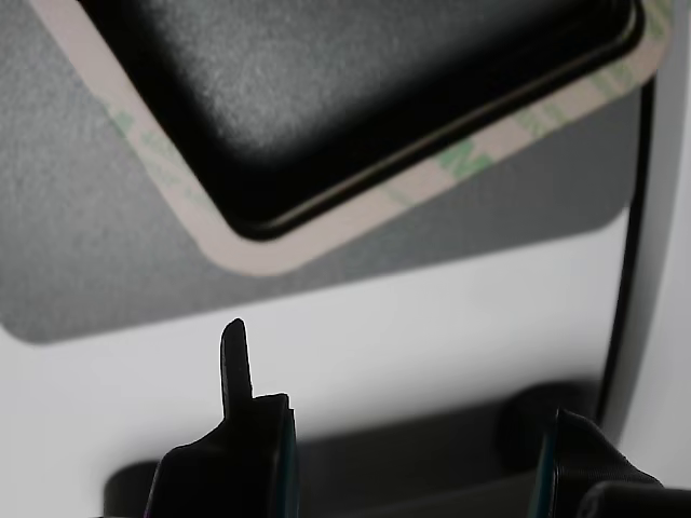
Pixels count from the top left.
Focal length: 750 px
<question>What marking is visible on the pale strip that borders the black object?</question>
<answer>The pale strip bears green printed markings that resemble lettering.</answer>
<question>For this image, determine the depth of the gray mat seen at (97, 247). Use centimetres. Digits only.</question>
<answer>24.3</answer>
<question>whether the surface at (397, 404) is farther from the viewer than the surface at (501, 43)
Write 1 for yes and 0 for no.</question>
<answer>1</answer>
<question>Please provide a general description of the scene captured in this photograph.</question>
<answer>The photograph is a close view of a black object with a rounded corner, edged by a pale strip and resting over a flat grey surface with rounded corners. Beneath these lies a white surface, with a dark cable-like line and a pale curved form along the right side. Dark gripper fingers reach in from the bottom edge.</answer>
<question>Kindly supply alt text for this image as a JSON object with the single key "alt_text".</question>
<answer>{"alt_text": "Close view of a black object with a rounded corner and pale border on a grey panel above a white surface, with dark gripper fingers at the bottom."}</answer>
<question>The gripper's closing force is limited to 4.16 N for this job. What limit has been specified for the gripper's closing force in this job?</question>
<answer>The gripper's closing force is limited to 4.16 N.</answer>
